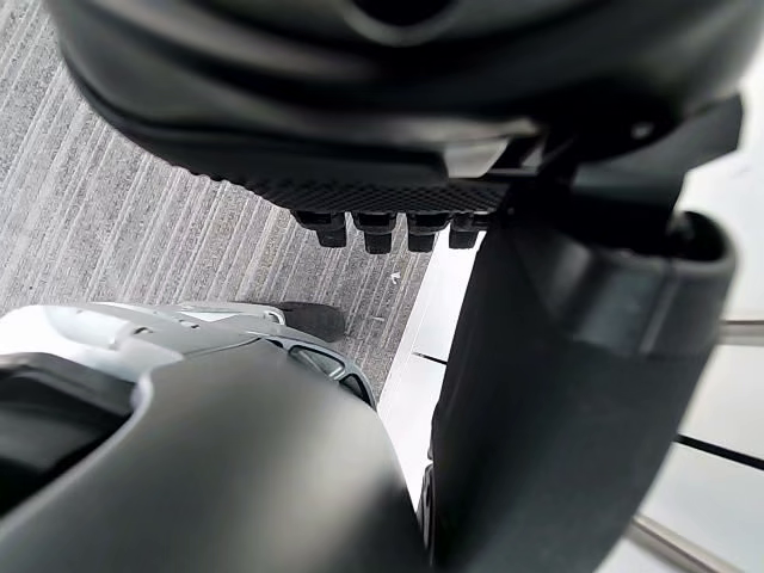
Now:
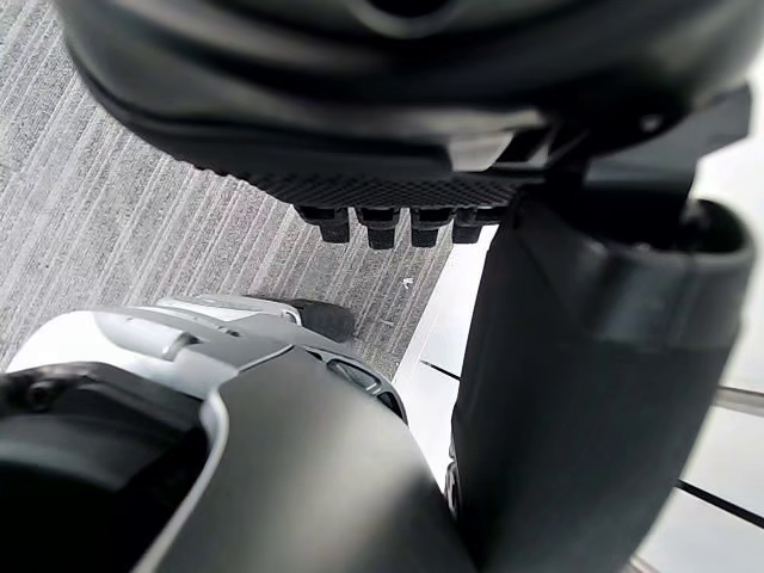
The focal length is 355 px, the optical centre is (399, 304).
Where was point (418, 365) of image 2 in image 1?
[410, 358]
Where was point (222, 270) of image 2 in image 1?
[208, 278]
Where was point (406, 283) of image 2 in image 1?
[394, 278]
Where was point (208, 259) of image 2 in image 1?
[192, 269]
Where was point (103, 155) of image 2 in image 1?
[79, 173]
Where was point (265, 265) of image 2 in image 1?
[251, 270]
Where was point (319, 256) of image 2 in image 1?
[304, 257]
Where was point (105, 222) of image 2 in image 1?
[86, 239]
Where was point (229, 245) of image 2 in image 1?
[213, 253]
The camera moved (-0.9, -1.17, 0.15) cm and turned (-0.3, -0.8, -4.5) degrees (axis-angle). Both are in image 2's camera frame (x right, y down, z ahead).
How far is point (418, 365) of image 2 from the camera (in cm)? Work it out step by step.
Match in image 1: (410, 358)
Lens distortion: small
With the camera's turn undone = (410, 358) rotated by (0.3, 0.8, 4.5) degrees = (411, 357)
Disparity in y = 357 - 365 = -8 px, too small to triangulate
Depth ≈ 50.2 cm
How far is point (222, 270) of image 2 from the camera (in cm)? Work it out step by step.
Match in image 1: (208, 278)
Lens distortion: small
With the camera's turn undone = (208, 278) rotated by (0.3, 0.8, 4.5) degrees = (217, 262)
Disparity in y = 262 - 270 = -8 px, too small to triangulate
Depth ≈ 53.0 cm
